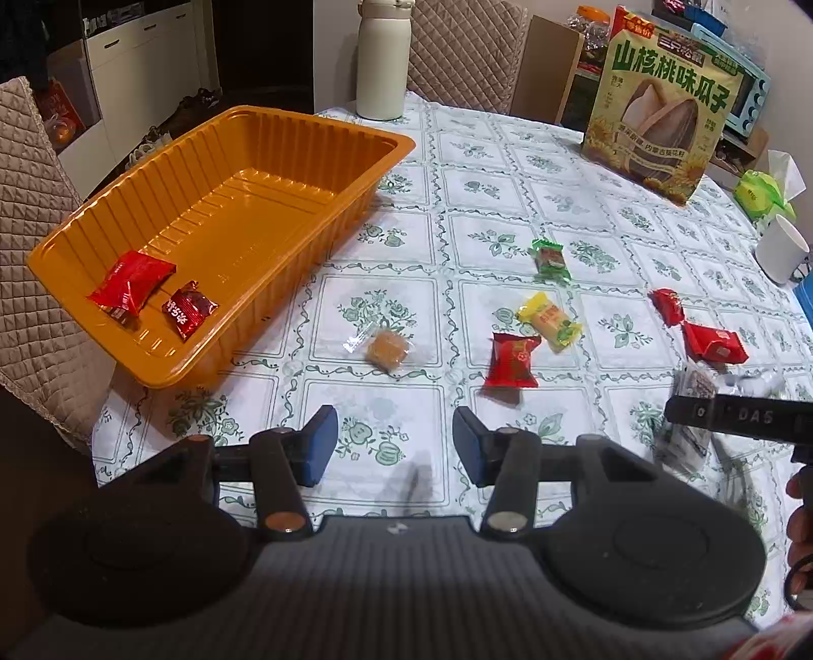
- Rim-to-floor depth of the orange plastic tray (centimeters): 6.6
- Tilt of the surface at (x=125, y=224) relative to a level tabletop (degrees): 76
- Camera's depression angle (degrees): 53
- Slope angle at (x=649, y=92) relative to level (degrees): 87
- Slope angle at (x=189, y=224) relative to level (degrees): 2
